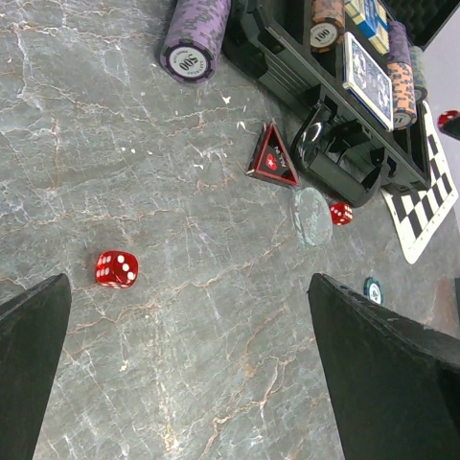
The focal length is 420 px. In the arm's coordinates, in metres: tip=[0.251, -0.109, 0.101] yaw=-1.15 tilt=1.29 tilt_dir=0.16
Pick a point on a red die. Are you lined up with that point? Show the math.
Red die: pixel (117, 269)
Spot straight below the gripper: (71, 309)
Offset right in the picture: about 0.017 m
Offset up in the picture: about 0.021 m
Picture right, in the arm's axes = (cos(yaw), sin(yaw)) = (cos(-1.15), sin(-1.15)) = (0.408, -0.913)
Picture up, in the arm's axes = (-sin(yaw), cos(yaw)) = (0.913, 0.408)
Move = offset right * picture right + offset up * picture up = 0.017 * (0.408, -0.913) + 0.021 * (0.913, 0.408) = (0.026, -0.007) m
Target = tip + move = (0.251, -0.109) + (0.026, -0.007) = (0.277, -0.116) m
Length of the move = sqrt(0.026^2 + (-0.007)^2) = 0.027 m
Lined up (within 0.02 m)? 0.027 >= 0.02, so no
